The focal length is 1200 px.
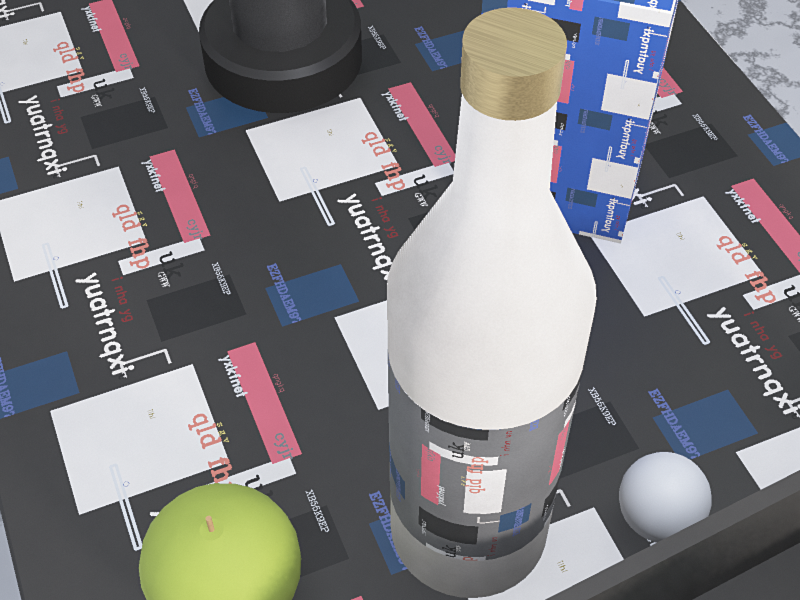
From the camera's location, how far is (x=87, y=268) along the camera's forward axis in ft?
2.239

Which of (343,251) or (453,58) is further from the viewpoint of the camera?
(453,58)

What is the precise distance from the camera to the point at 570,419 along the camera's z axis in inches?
18.84

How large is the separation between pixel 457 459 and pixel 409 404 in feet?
0.097

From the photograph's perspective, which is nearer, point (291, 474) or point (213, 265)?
point (291, 474)

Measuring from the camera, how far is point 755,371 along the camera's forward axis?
639 millimetres

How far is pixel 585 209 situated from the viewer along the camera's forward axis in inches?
26.72

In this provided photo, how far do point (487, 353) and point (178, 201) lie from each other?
13.87 inches

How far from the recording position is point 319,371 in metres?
0.639

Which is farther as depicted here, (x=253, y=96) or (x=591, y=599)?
(x=253, y=96)

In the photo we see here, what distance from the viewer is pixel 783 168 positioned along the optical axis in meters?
0.729

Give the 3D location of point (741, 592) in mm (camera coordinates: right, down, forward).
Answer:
(159, 136, 560)

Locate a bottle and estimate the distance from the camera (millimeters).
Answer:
(488, 327), 405 millimeters

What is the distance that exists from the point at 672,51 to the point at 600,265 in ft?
0.636

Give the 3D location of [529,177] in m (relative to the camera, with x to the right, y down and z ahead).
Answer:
(0.040, -0.038, 0.371)

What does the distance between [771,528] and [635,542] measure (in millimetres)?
70

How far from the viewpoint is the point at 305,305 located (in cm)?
66.6

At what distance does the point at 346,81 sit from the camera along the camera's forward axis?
762mm
